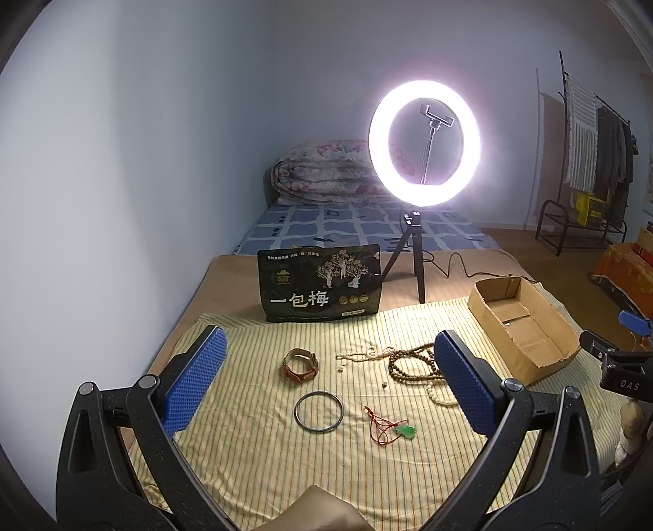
What is the depth value of the yellow striped cloth @ (253, 449), in cm? Round it. Spell it out. Answer: Twenty-six centimetres
How far into the scene is the tripod, counting from the camera, in cm? Round it. Spell it out. Answer: Fifty-four centimetres
is there a brown leather watch here
Write 1 for yes and 0 for no. Answer: 1
